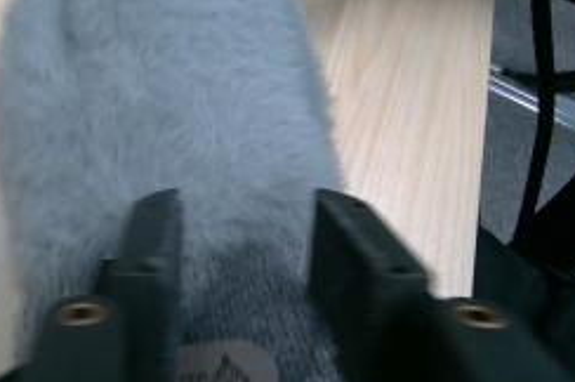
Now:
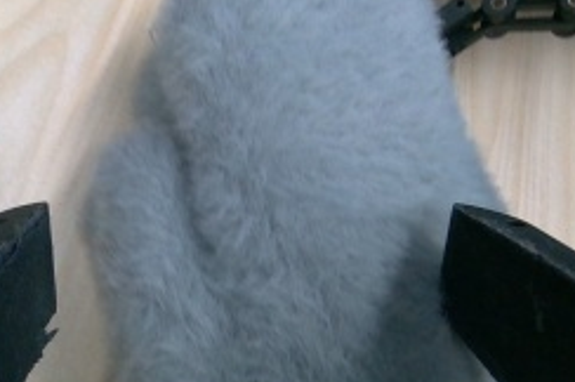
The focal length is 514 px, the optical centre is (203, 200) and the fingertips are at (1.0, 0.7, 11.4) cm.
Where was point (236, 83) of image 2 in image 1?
out of view
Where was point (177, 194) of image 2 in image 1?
[59, 9]
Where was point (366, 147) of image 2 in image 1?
out of view
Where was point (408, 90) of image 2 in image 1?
out of view
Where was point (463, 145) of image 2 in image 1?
out of view
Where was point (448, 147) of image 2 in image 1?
out of view
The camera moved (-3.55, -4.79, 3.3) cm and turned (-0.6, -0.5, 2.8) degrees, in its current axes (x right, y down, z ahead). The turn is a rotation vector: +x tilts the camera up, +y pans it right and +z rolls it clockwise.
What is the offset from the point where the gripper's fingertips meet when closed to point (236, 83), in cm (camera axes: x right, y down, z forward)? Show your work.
Same point in image 1: out of view, so can't triangulate
Depth: about 12.0 cm
Right of the camera = (x - centre x) * depth / focal length = (236 - 203) * 12.0 / 514 = 0.8 cm
Down from the camera = (y - centre y) * depth / focal length = (83 - 200) * 12.0 / 514 = -2.7 cm
From the fingertips = (right, down, depth) - fingertips = (0.8, -2.7, 12.0) - (1.0, 0.7, 11.4) = (-0.2, -3.4, 0.6) cm
Between the fingers? no
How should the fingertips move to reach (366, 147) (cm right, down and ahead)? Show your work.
Same point in image 1: out of view, so can't triangulate
Depth: about 10.6 cm
Right of the camera = (x - centre x) * depth / focal length = (366 - 203) * 10.6 / 514 = 3.4 cm
Down from the camera = (y - centre y) * depth / focal length = (147 - 200) * 10.6 / 514 = -1.1 cm
From the fingertips = (right, down, depth) - fingertips = (3.4, -1.1, 10.6) - (1.0, 0.7, 11.4) = (2.4, -1.8, -0.8) cm
Between the fingers? no
